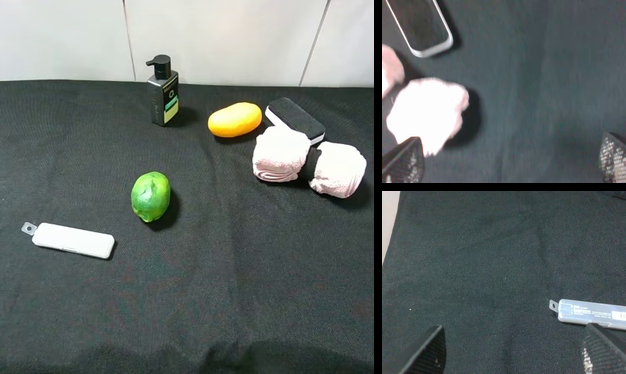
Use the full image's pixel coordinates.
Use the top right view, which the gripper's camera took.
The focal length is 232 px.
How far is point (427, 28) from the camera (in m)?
0.334
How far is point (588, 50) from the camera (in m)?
0.377
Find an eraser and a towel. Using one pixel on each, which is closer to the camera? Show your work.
Eraser: pixel (420, 27), depth ~ 33.2 cm
Towel: pixel (428, 114), depth ~ 28.5 cm
Comparison: 28.5 < 33.2
Closer to the camera: towel
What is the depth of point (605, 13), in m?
0.375
